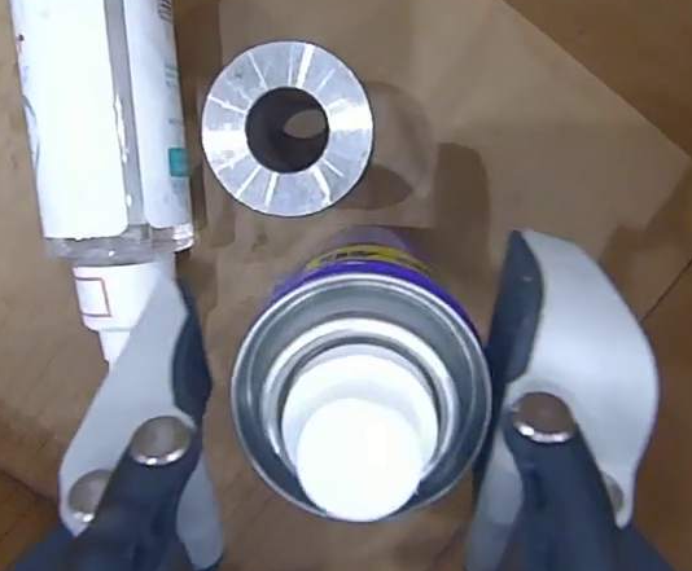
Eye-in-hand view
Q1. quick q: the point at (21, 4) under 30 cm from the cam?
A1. yes

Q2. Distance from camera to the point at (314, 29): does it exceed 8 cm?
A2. yes

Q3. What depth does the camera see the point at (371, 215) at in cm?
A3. approximately 19.1 cm

